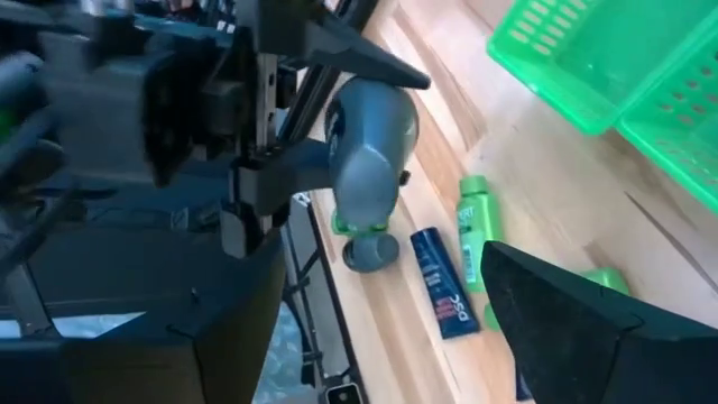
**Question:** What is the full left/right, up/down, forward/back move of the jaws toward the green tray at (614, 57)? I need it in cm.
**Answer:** Right: 16.4 centimeters, then up: 6.0 centimeters, then forward: 16.7 centimeters

